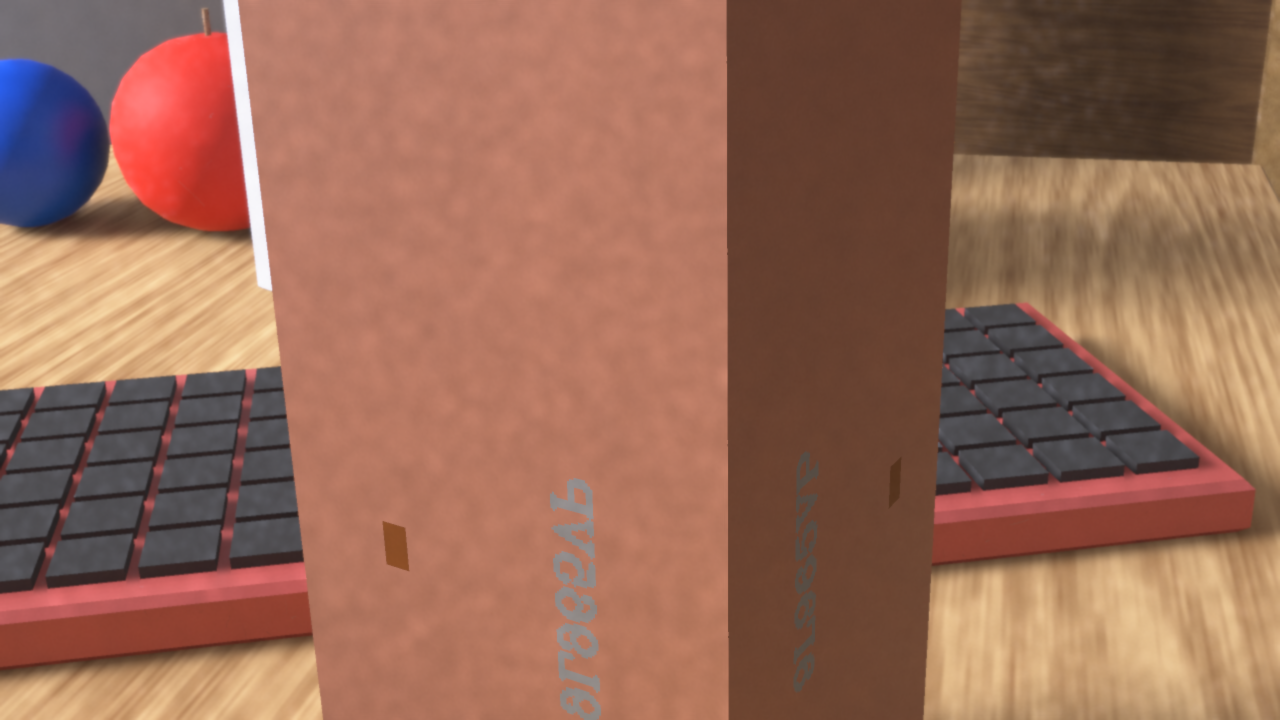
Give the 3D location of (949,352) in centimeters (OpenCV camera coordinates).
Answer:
(8.7, -0.2, 43.3)

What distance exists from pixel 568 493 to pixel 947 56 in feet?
0.261

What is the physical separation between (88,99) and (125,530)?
32.3 centimetres

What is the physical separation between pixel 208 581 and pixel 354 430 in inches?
5.54

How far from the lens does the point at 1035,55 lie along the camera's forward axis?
111.21 inches

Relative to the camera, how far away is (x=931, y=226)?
217mm

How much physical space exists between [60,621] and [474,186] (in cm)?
18.8

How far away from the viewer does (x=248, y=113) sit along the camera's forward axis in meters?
0.523

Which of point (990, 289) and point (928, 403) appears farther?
point (990, 289)

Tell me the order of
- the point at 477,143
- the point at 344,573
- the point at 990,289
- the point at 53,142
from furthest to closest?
the point at 53,142, the point at 990,289, the point at 344,573, the point at 477,143

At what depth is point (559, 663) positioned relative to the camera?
19.9 cm

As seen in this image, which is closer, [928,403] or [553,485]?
[553,485]

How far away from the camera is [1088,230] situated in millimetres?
591

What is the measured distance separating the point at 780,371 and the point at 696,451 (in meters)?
0.015

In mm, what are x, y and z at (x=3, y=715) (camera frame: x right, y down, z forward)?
(-127, 71, 309)

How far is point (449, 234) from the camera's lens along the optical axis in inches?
7.27

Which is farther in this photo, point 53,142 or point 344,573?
point 53,142

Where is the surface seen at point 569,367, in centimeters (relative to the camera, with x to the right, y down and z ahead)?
(-0.8, 0.1, 18.2)

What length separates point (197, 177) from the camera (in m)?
0.577

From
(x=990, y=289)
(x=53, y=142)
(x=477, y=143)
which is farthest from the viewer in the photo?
(x=53, y=142)

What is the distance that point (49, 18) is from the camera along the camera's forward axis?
10.500ft

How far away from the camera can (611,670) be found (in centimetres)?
19.5
